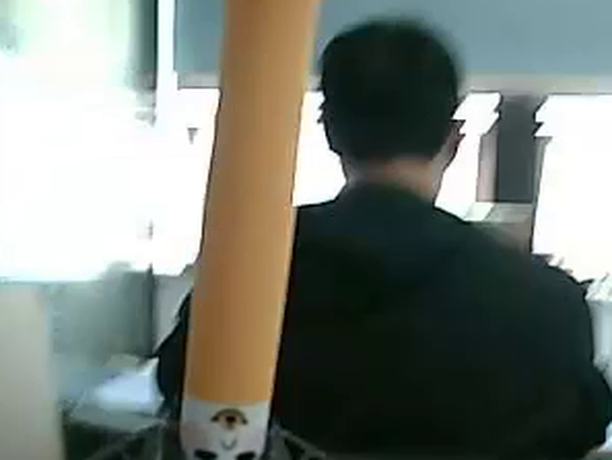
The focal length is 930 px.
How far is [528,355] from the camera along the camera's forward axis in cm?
99.4

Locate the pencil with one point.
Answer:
[256,116]

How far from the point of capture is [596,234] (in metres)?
2.274

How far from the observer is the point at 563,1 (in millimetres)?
2278

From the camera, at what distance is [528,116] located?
2.300m

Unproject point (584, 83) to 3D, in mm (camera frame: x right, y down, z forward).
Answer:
(653, -342, 2270)

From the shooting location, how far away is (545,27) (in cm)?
228.2

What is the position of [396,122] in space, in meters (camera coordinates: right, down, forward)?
(0.112, -0.132, 1.175)

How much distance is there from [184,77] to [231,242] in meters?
2.419

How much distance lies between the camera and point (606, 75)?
2255 millimetres

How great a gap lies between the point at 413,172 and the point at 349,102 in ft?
0.391

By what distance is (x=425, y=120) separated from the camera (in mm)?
1186

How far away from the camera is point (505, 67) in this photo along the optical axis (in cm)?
229.7
